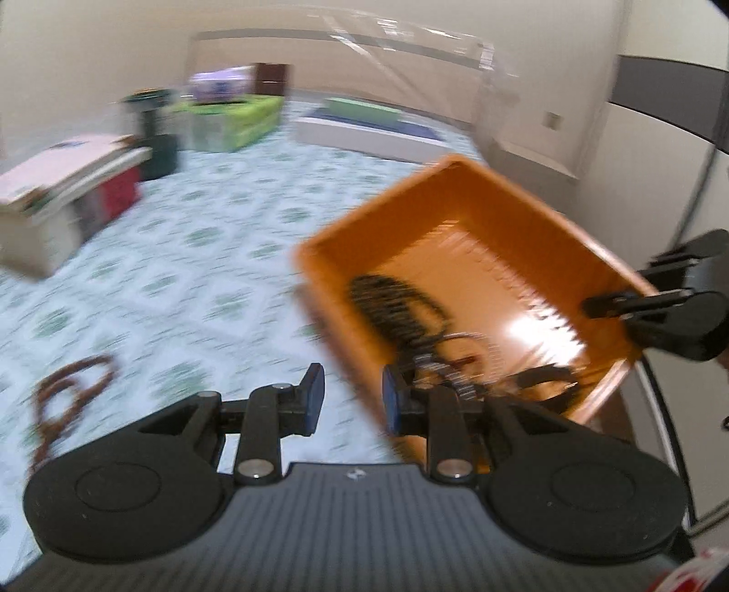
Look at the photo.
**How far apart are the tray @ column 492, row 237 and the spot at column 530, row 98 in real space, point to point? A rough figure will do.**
163 cm

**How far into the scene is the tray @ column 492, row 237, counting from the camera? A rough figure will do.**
32 cm

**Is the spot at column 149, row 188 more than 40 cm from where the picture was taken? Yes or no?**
yes

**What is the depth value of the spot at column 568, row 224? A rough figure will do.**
24 cm

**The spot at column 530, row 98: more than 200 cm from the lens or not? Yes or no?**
no

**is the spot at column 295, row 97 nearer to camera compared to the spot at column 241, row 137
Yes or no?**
no

